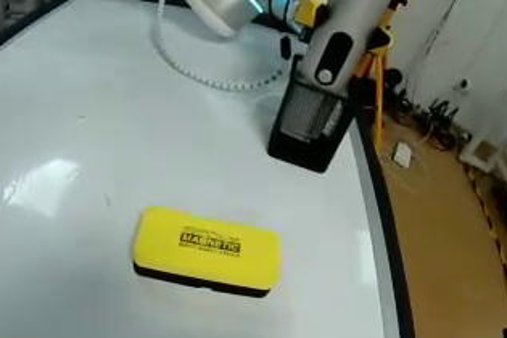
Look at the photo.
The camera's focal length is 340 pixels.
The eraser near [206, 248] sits 25 centimeters from the camera.
